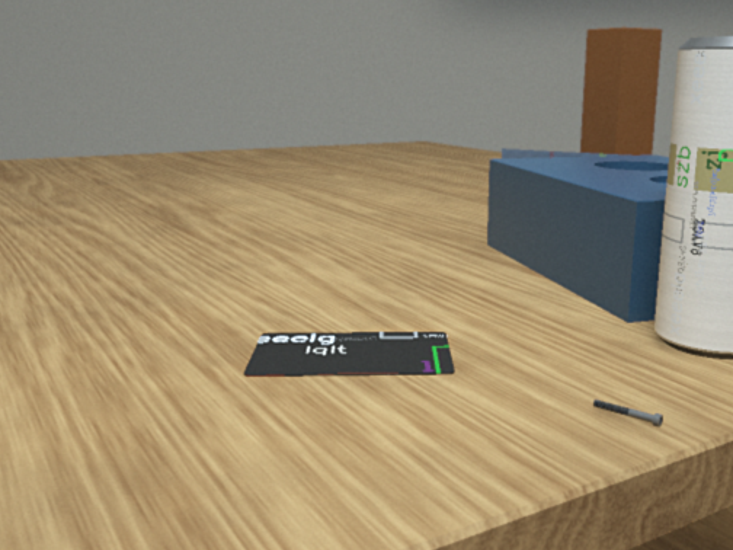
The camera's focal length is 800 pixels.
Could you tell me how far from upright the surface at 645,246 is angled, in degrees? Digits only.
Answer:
0
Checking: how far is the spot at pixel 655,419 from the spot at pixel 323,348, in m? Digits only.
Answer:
0.147
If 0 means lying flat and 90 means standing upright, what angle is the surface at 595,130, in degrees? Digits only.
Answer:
90
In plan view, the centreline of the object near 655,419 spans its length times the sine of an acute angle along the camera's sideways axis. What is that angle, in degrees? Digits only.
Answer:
48
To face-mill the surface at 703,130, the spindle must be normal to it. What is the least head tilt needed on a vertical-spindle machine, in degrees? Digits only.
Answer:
90
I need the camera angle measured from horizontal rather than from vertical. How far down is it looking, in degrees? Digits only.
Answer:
14
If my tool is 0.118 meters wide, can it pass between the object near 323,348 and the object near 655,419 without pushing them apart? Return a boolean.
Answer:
False
